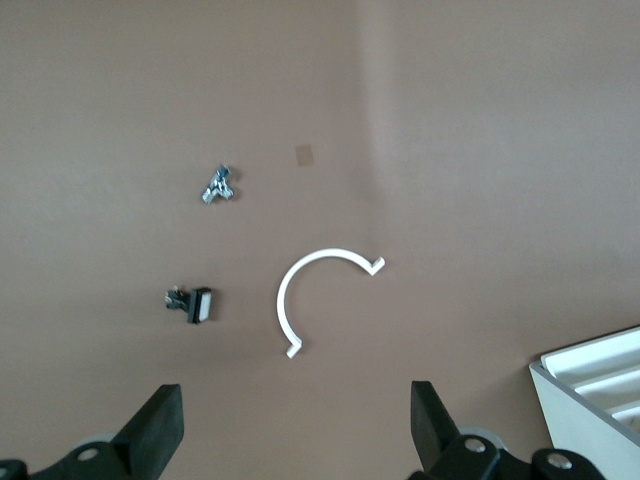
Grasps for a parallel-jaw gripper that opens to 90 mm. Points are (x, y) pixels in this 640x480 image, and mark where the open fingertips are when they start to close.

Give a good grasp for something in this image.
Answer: [[190, 330], [193, 275]]

